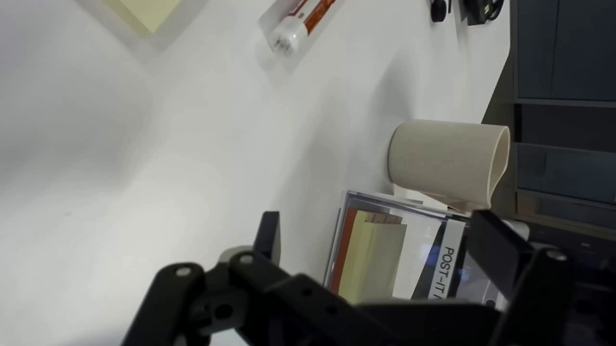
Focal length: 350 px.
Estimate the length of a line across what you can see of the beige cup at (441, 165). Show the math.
Real size ≈ 12.6 cm
Endpoints: (388, 161), (504, 170)
Size in the image = √((504 - 388)² + (170 - 161)²) = 116 px
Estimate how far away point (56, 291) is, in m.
0.15
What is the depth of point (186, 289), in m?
0.10
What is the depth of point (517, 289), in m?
0.09
